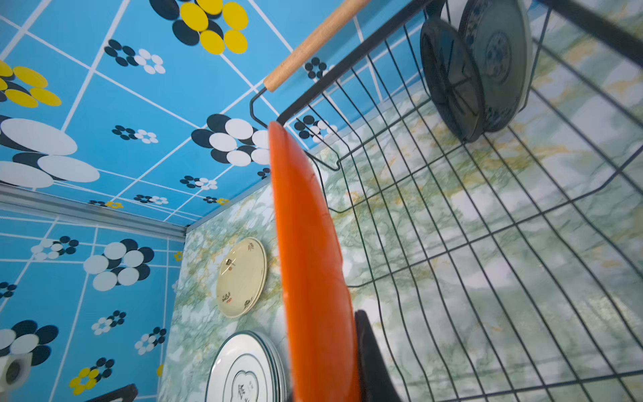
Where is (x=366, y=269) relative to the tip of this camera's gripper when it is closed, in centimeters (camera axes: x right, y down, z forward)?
(4.9, 5.5, 25.4)

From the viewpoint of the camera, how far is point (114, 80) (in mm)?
364

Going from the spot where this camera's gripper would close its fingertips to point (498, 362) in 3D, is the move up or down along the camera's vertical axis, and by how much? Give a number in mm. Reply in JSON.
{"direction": "down", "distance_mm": 114}

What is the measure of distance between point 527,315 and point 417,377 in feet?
0.46

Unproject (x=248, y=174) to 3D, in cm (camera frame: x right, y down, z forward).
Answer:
(-22.9, -5.8, 60.5)

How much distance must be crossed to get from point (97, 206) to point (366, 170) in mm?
740

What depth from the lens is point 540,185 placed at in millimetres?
267

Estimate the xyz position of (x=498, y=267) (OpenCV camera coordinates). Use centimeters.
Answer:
(19.2, 7.7, 26.3)

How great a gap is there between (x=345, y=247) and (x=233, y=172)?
1.242 ft

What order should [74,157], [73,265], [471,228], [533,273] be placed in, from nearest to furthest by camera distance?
[533,273] → [471,228] → [74,157] → [73,265]

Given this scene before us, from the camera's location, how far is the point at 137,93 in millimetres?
388

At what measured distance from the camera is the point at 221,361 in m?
0.40

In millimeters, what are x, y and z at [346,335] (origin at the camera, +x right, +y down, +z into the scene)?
(4, 39, 67)

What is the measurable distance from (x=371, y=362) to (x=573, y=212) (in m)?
0.31

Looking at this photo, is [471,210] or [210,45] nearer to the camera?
[471,210]

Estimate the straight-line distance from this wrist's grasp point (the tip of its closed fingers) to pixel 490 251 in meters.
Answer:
0.26

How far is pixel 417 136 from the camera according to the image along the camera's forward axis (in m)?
0.38

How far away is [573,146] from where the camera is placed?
0.864 ft

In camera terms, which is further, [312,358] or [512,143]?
[512,143]

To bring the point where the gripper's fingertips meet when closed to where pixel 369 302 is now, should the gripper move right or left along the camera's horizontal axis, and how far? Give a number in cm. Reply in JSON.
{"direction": "right", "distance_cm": 5.2}

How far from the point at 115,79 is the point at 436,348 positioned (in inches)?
23.56

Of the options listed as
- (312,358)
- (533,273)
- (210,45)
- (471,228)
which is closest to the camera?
(312,358)

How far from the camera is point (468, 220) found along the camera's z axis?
0.29 metres

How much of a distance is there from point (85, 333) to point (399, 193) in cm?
78.5

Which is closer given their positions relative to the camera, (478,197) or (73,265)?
(478,197)

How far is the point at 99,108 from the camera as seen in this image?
0.40 metres

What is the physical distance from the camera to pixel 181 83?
0.39m
